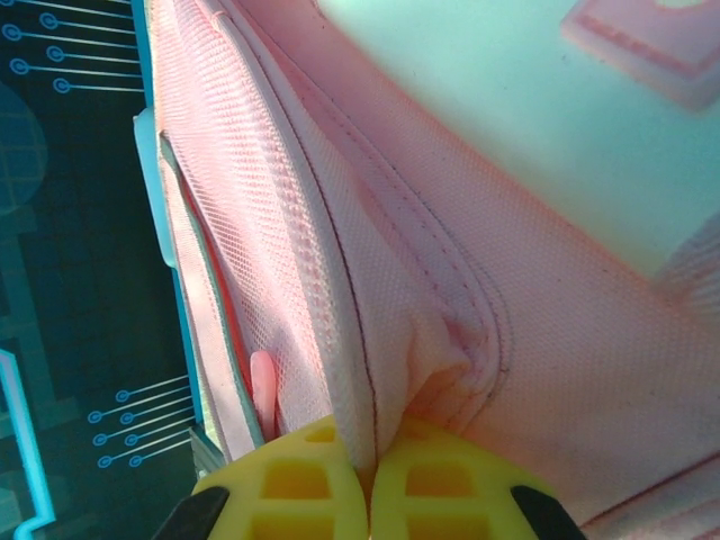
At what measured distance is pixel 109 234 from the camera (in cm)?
61.0

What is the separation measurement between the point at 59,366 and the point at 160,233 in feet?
0.900

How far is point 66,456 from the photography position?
613mm

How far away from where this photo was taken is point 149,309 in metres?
0.657

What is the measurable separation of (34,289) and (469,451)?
661 mm

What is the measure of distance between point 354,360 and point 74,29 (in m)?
0.681

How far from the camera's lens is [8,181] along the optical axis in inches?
20.94

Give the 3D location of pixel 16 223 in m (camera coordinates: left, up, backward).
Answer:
(0.430, 0.064, -0.543)

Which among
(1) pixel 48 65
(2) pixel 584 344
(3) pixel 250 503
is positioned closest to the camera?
(3) pixel 250 503

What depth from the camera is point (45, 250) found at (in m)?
0.566

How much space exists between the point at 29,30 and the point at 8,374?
1.395 feet

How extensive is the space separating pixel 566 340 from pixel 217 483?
0.071m

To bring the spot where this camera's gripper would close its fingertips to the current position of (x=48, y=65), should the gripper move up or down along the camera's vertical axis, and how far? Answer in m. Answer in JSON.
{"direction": "up", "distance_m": 0.294}

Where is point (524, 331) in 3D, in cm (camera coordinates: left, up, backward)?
(-3.5, -1.2, -9.3)

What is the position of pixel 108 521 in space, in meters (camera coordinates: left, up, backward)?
(0.383, -0.374, -0.660)

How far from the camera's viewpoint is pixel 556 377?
92 millimetres

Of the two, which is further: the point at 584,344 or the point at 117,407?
the point at 117,407

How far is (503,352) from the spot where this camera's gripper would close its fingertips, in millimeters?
34

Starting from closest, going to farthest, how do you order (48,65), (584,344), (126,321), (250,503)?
(250,503)
(584,344)
(48,65)
(126,321)

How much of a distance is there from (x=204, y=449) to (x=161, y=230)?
1.227 ft

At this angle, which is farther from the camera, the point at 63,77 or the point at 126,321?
the point at 126,321

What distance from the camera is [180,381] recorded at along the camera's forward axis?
702 mm

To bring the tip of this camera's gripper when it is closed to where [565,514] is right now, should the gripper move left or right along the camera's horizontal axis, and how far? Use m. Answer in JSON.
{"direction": "right", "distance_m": 0.025}

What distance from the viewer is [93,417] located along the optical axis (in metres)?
0.628

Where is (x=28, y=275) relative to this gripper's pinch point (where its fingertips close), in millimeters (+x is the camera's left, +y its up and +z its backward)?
(428, 34, -465)

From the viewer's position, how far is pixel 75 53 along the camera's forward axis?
55.6cm
